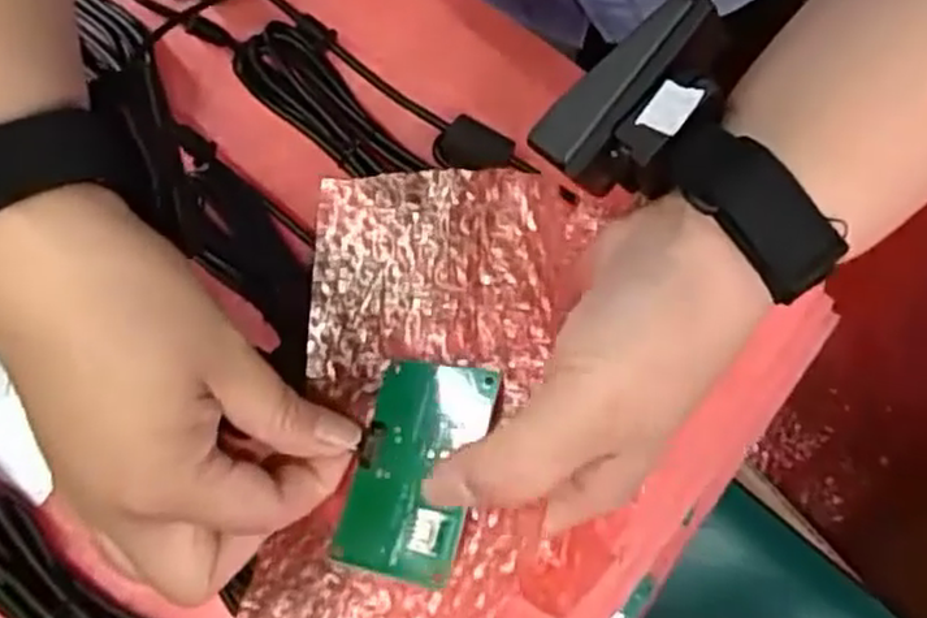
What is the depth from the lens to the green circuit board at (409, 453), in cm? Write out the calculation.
Edge pixels: (446, 364), (386, 577)
Real size across the line of sight ≈ 7.4 cm
Apparent size = √((446 - 386)² + (577 - 364)²) = 221 px
Focal length ≈ 890 px
Distance from the camera = focal length × real size / apparent size = 890 × 7.4 / 221 = 29.8 cm
